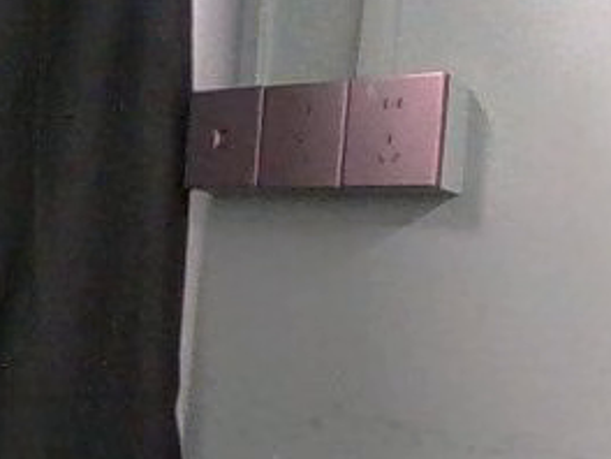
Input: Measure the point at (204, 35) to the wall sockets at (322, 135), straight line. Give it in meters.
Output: roughly 0.173 m
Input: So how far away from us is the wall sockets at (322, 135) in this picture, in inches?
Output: Approximately 29.8 in.
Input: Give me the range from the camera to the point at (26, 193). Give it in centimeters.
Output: Estimated at 80.8 cm.
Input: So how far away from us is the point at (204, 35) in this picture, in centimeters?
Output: Maybe 85.6 cm.
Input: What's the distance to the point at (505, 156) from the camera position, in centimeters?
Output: Somewhere near 70.1 cm.
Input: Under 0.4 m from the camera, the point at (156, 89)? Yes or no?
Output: no
